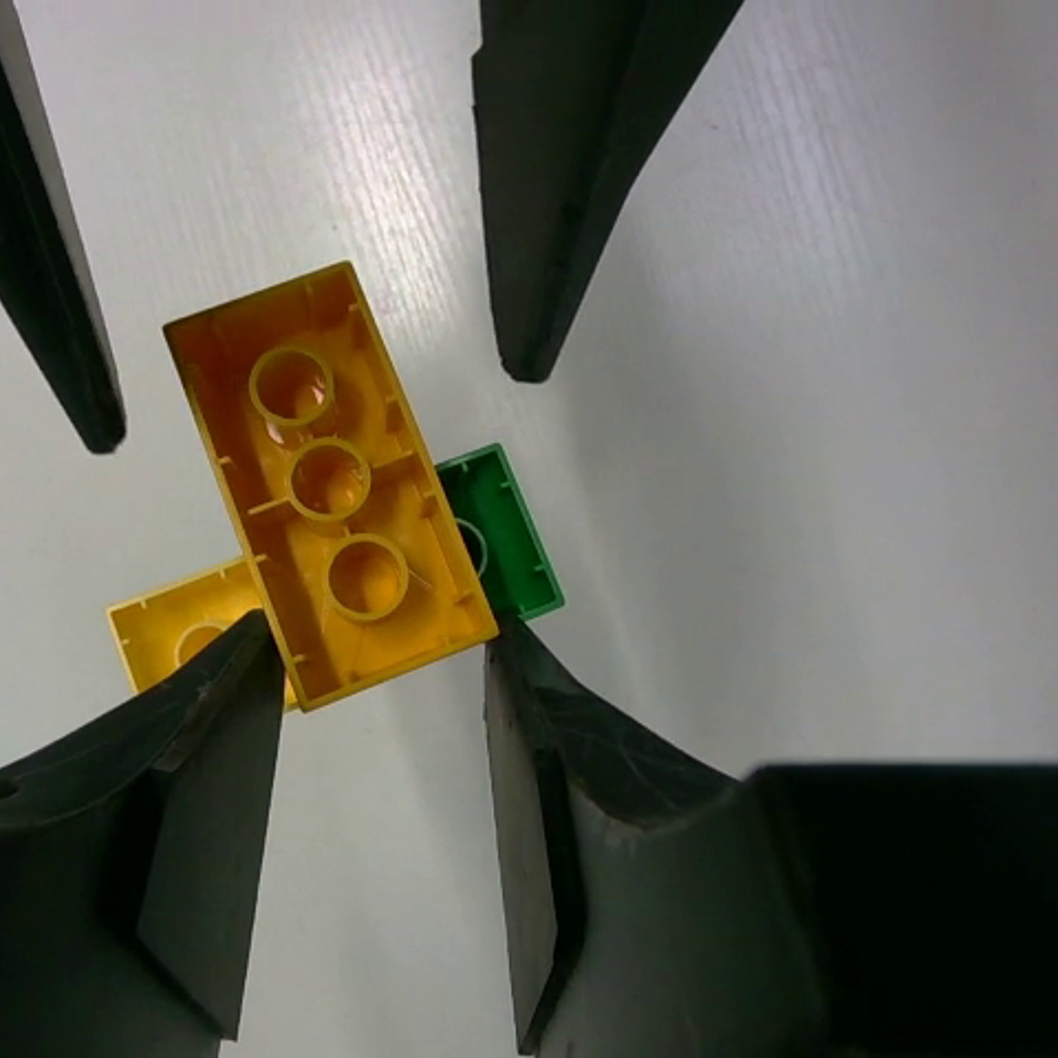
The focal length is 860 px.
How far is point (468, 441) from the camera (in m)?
0.332
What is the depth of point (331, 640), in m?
0.139
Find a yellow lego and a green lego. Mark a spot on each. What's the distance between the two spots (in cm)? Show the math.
Yellow lego: pixel (369, 589), depth ≈ 14.1 cm
Green lego: pixel (481, 486), depth ≈ 16.3 cm
Gap in the image plane ≈ 2.7 cm
Depth gap = 16.3 − 14.1 = 2.2 cm
Distance = √(gap in the image plane² + depth gap²) = √(2.7² + 2.2²) = 3.5 cm
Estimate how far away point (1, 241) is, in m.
0.095
